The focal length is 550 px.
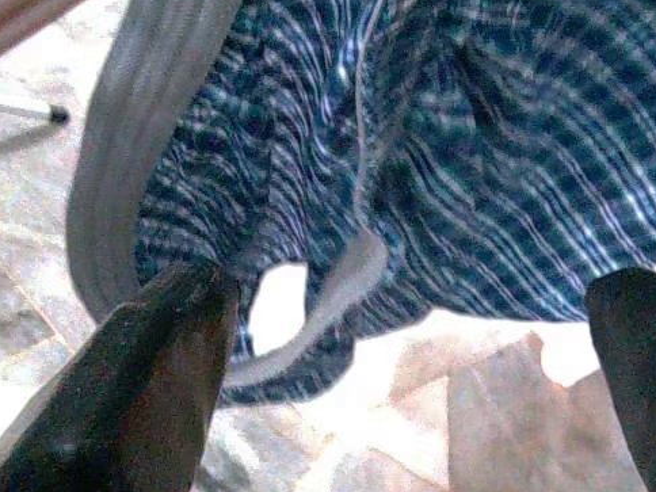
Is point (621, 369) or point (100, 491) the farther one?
point (621, 369)

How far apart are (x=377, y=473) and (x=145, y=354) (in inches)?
29.12

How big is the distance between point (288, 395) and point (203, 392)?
0.12m

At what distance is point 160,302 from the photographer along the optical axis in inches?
3.04

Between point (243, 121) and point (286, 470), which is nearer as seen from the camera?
point (243, 121)

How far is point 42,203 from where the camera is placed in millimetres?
847

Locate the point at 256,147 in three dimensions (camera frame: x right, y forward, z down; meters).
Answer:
(-0.017, 0.134, -0.024)

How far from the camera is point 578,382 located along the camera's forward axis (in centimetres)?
88.1

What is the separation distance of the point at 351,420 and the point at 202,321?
2.382 ft

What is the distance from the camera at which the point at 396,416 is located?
2.570 ft

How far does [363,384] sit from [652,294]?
74.3 centimetres

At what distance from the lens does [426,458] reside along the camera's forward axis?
761mm

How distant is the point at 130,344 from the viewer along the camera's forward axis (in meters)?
0.07

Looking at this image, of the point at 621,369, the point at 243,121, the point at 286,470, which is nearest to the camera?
the point at 621,369

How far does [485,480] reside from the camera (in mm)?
763

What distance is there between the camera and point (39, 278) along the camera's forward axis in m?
0.79

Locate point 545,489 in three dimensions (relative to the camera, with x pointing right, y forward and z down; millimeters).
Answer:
(322, 777, 362)

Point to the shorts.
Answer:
[476, 130]
